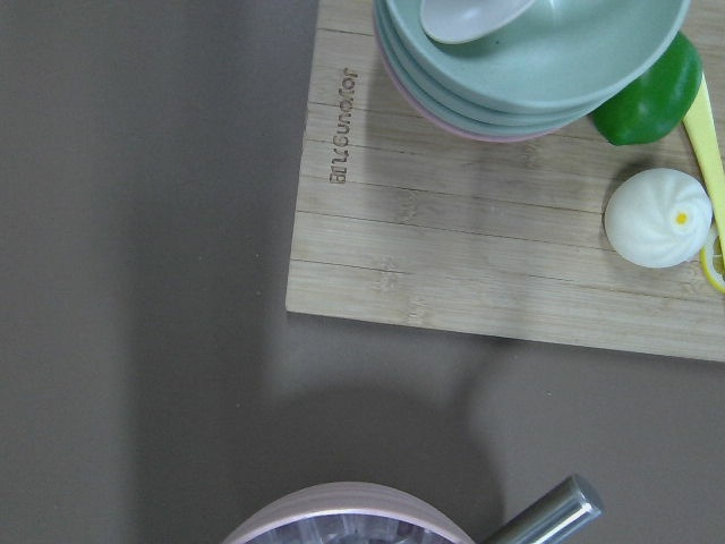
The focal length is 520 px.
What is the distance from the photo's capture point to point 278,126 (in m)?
0.340

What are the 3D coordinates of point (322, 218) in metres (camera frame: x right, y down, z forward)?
(-0.026, -0.033, 0.328)

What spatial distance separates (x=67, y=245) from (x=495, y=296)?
0.920 ft

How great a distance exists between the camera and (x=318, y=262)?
33.0 centimetres

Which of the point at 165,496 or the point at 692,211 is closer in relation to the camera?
the point at 692,211

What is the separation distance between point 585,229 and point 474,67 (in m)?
0.132

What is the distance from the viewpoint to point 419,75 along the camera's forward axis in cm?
23.3

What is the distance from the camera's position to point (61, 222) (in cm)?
34.2

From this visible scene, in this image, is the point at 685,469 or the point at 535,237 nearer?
the point at 535,237

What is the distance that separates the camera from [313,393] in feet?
1.155

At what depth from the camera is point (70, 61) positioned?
0.335 metres

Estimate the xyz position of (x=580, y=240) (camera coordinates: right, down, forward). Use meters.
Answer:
(0.137, -0.019, 0.332)

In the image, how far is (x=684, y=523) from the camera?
0.362 m

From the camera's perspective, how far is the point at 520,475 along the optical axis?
35.8 centimetres

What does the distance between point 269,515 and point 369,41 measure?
0.278m

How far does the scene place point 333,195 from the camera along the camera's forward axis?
0.327 metres

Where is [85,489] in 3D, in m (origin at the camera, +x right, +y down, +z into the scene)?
(-0.188, 0.148, 0.354)

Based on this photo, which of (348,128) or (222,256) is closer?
(348,128)

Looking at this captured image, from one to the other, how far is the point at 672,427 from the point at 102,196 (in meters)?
0.412

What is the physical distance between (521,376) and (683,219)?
0.138 metres

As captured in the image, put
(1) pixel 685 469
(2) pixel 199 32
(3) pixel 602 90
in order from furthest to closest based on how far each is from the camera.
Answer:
(1) pixel 685 469, (2) pixel 199 32, (3) pixel 602 90

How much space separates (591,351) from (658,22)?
0.681 feet

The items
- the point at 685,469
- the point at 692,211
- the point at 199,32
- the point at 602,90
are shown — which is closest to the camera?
the point at 602,90
